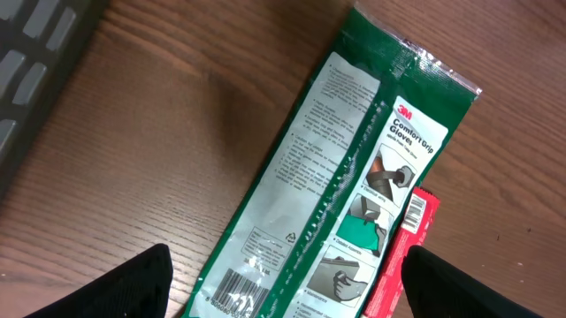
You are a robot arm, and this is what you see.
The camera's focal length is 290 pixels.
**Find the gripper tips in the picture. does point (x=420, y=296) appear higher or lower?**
Lower

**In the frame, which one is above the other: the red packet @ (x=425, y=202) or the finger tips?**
The red packet @ (x=425, y=202)

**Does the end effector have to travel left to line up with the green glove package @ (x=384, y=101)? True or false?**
False

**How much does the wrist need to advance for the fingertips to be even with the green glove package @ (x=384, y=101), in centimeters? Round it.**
17 centimeters

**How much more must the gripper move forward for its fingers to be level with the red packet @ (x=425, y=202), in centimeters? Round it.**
15 centimeters

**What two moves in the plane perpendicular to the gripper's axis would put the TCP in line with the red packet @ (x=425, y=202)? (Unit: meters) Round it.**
Right: 0.13 meters / down: 0.08 meters

